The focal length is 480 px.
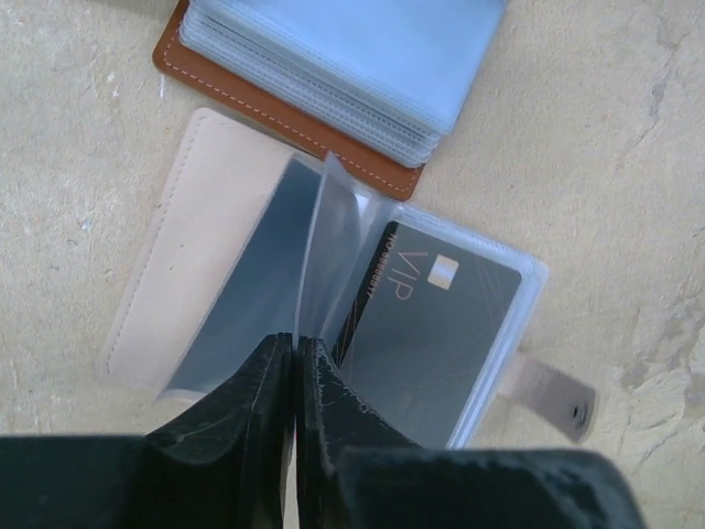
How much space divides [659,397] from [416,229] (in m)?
0.167

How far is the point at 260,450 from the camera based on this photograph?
67mm

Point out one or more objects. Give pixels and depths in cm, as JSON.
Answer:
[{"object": "dark grey card marked VIP", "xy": [446, 320], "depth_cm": 18.1}]

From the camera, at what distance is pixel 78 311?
0.550 feet

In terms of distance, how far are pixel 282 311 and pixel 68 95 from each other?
0.108m

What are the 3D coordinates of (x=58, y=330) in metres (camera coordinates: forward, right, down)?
(0.167, -0.108, 0.024)

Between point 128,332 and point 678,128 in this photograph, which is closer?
point 128,332

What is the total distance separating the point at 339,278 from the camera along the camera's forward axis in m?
0.181

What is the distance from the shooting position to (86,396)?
0.174m

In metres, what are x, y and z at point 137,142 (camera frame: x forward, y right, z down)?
(0.163, -0.076, -0.043)

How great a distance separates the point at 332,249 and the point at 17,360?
0.404 ft

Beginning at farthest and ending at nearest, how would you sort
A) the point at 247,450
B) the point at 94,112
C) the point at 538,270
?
the point at 538,270
the point at 94,112
the point at 247,450

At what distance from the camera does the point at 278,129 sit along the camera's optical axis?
166mm

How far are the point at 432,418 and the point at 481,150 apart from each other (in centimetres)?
10.9

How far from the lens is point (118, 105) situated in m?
0.159

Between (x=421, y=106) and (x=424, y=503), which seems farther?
(x=421, y=106)

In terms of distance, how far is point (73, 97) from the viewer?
155mm

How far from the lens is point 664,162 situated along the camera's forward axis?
0.729 feet
